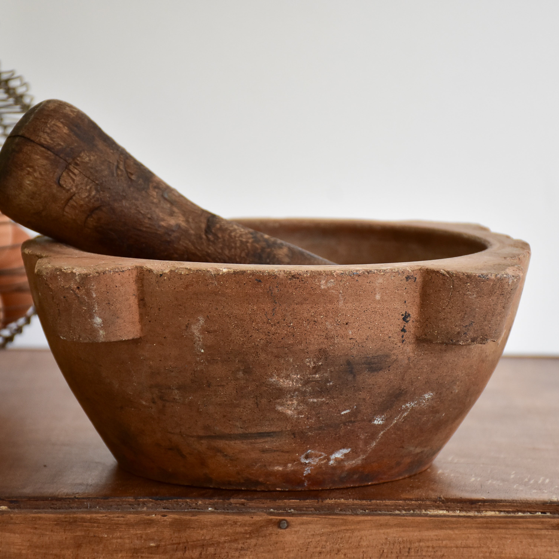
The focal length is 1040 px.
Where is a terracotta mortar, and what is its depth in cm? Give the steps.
Position in the image: (282, 349)
Edges: (61, 366), (509, 328)
Span in pixels = √((509 − 61)² + (366 − 328)²) = 450 px
Actual span ≈ 16.4 cm
Depth = focal length × actual span ÷ span in pixels = 1040 × 16.4 ÷ 450 = 37.9 cm
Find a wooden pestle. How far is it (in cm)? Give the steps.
Position in the image: (113, 197)
Edges: (3, 152), (332, 262)
Span in pixels = √((332 − 3)² + (262 − 152)²) = 347 px
Actual span ≈ 14.0 cm
Depth = focal length × actual span ÷ span in pixels = 1040 × 14.0 ÷ 347 = 42.0 cm
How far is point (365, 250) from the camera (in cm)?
53.6
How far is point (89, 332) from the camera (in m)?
0.370
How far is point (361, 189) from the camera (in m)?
0.669
